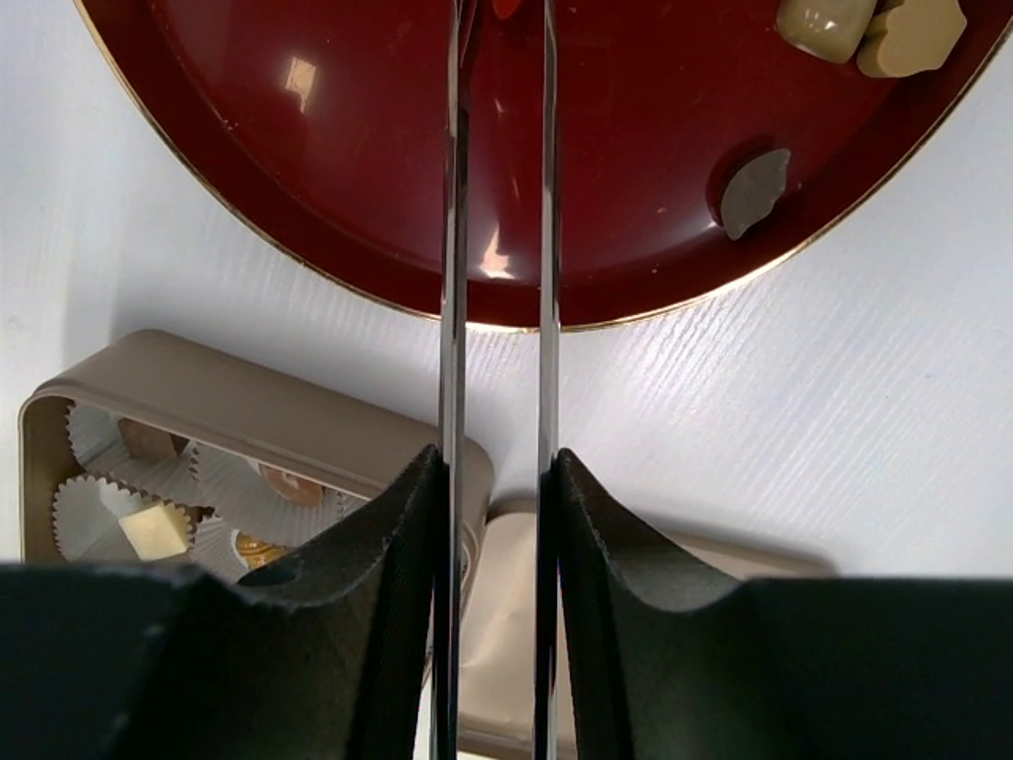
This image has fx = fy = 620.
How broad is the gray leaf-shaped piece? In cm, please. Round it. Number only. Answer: 2
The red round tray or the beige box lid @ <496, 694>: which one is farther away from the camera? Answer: beige box lid
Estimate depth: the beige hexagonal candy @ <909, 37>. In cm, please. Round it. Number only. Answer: 18
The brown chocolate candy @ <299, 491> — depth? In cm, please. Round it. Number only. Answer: 28
